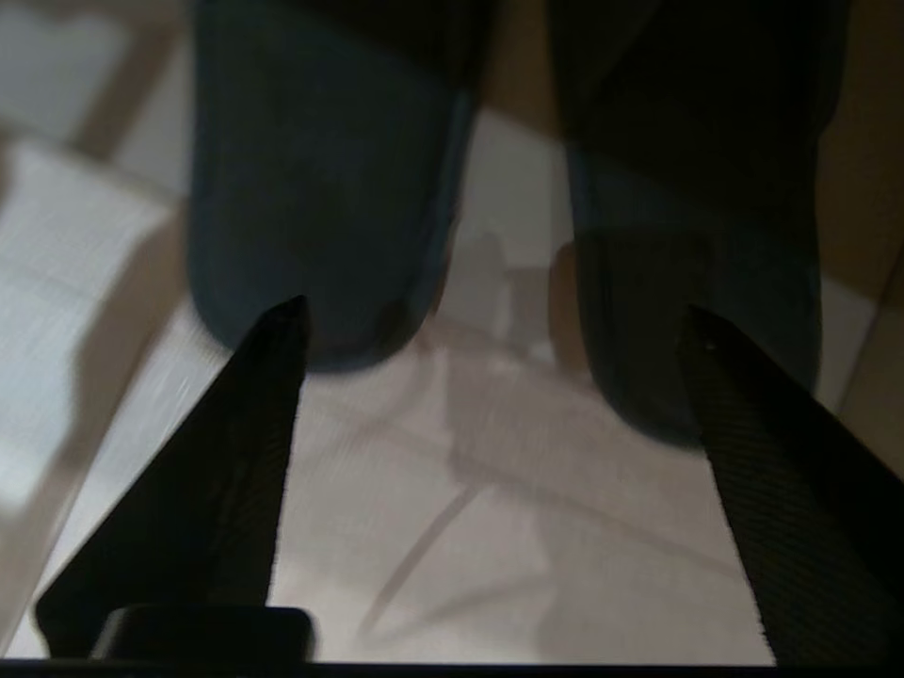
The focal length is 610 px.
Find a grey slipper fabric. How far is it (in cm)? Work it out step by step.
Location: (336, 102)
Opposite edges: (193, 181), (456, 186)
Size in the image = √((456 - 193)² + (186 - 181)²) = 263 px
Actual size ≈ 8.0 cm
Distance from the camera = focal length · actual size / size in the image = 610 · 8.0 / 263 = 18.6 cm
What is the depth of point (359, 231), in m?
0.182
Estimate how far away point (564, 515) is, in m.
0.282
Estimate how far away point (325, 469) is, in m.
0.269
